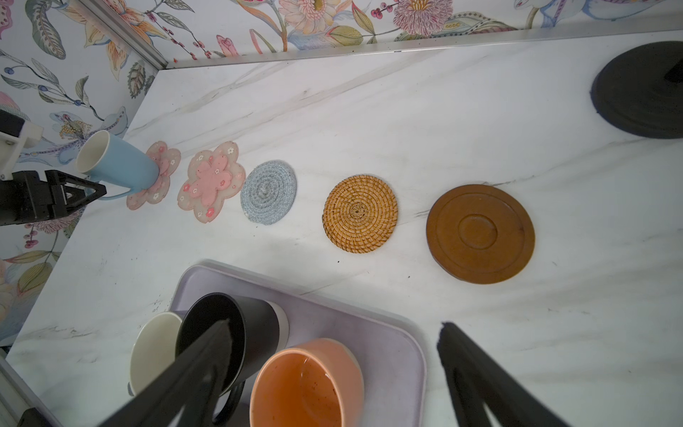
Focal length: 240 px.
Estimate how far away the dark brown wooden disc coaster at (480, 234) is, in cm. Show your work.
True span: about 10.8 cm
Edges: (480, 184), (480, 283)
Apparent span = 283 - 184 = 99 px
Distance from the camera = focal length * true span / apparent span = 240 * 10.8 / 99 = 26.2 cm
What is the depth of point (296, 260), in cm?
34.9
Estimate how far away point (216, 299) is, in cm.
25.8
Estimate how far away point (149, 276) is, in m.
0.432
